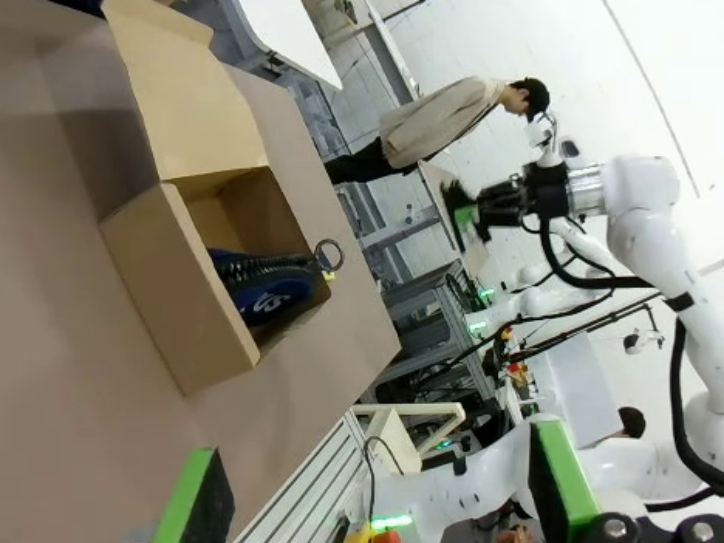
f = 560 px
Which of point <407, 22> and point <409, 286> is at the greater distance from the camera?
Point <407, 22>.

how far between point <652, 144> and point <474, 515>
Roughly 3.78 m.

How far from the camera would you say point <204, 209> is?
Roughly 0.67 m.

